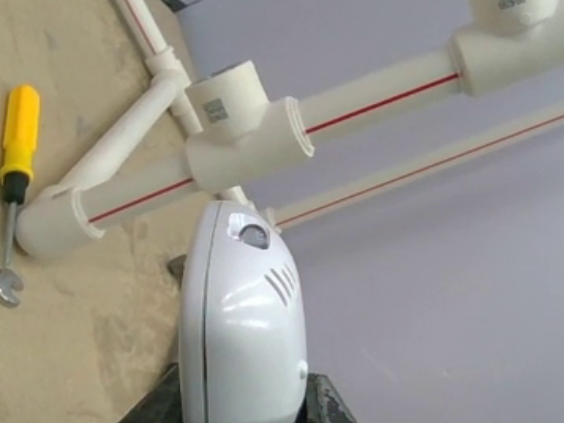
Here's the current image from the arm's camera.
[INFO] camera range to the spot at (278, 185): 86.0 centimetres
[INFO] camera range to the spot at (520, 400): 76.3 centimetres
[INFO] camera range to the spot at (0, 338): 36.0 centimetres
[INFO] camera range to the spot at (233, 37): 94.7 centimetres
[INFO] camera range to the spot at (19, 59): 49.2 centimetres
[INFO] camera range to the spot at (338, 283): 84.7 centimetres
